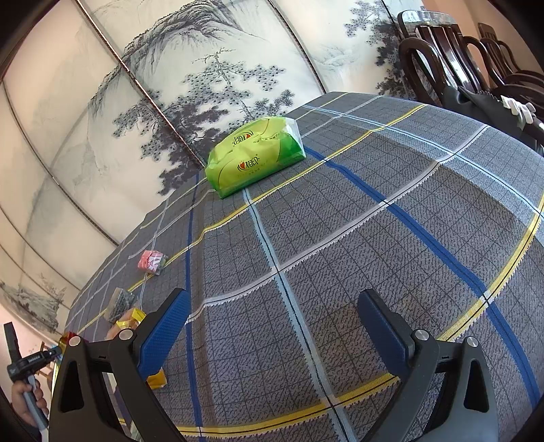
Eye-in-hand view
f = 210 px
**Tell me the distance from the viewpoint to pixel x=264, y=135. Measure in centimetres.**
26.0 cm

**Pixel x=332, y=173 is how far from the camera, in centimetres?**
21.3 cm

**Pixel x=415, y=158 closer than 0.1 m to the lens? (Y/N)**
N

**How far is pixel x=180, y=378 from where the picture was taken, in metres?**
0.134 m

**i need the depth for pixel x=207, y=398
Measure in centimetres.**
11.2 cm

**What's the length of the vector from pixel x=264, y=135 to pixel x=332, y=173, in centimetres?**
11.1 cm

